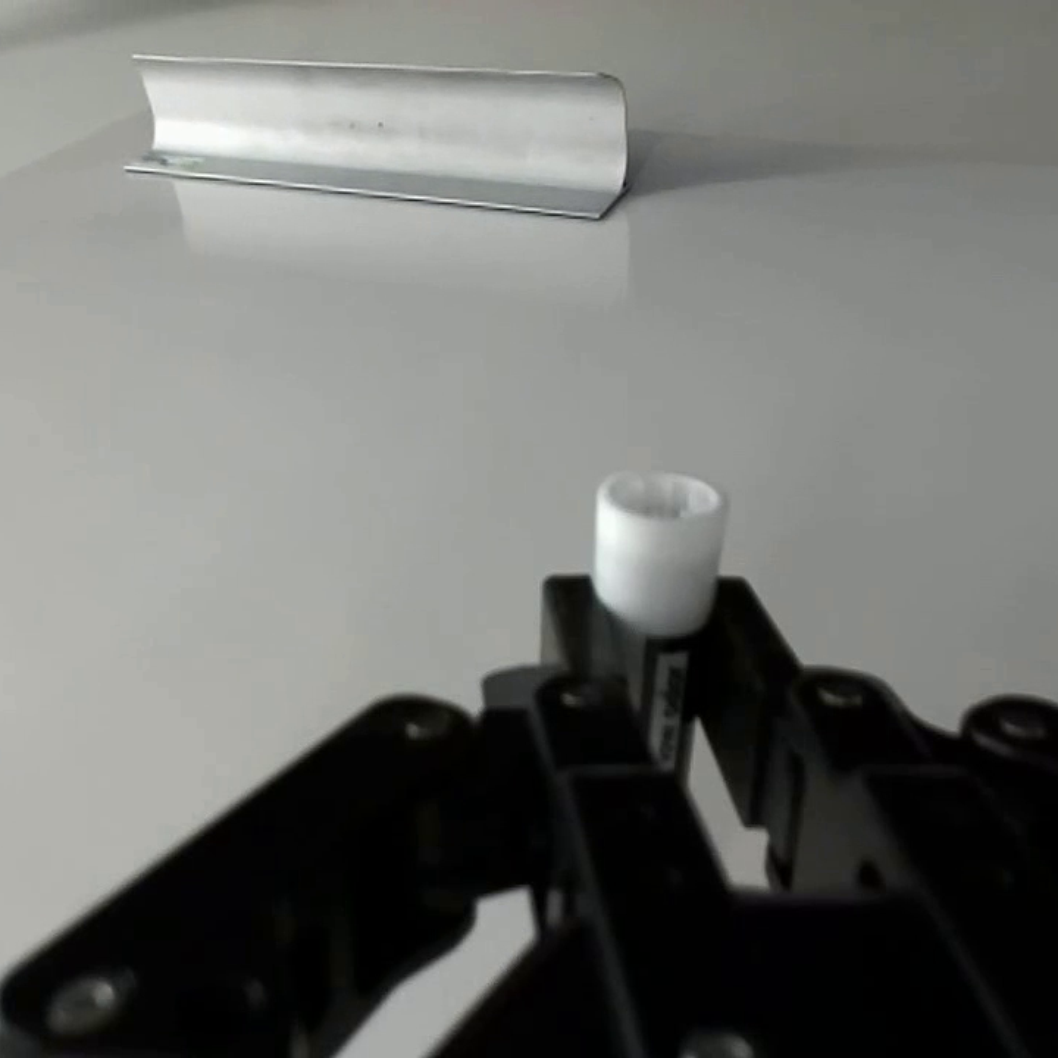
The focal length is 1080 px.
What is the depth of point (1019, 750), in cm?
11.5
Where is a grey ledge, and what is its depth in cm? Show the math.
Pixel: (381, 134)
Edges: (378, 197), (384, 65)
Size in the image = sqrt((384 - 378)^2 + (197 - 65)^2) = 132 px
Actual size ≈ 6.5 cm
Distance = focal length * actual size / size in the image = 1080 * 6.5 / 132 = 53.2 cm
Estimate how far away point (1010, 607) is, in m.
0.283
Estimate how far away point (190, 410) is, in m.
0.411
